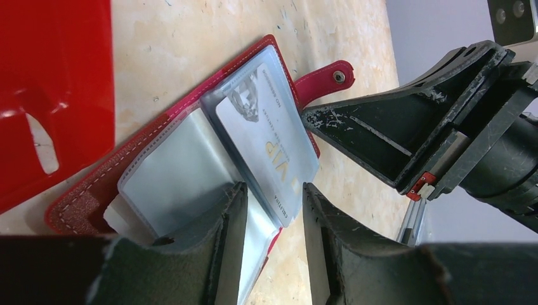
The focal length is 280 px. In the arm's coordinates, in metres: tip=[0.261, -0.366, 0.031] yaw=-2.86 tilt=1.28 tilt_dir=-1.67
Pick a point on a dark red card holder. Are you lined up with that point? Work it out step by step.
Dark red card holder: pixel (73, 215)
Where the gripper would land, going straight down: (264, 188)
Error right in the image ~ -0.086 m
Error up in the image ~ -0.015 m
Image right, in the arm's axes = (cos(yaw), sin(yaw)) = (cos(-2.86), sin(-2.86)) = (-0.961, -0.278)
Image up, in the arm's axes = (-sin(yaw), cos(yaw)) = (0.278, -0.961)
Move = error right * image right + error up * image up = -0.086 * (-0.961, -0.278) + (-0.015) * (0.278, -0.961) = (0.078, 0.038) m
New position = tip + move = (0.261, -0.366) + (0.078, 0.038) = (0.339, -0.328) m
Length of the move = sqrt(0.078**2 + 0.038**2) = 0.087 m
Lined up (within 0.02 m)? 0.087 >= 0.02, so no
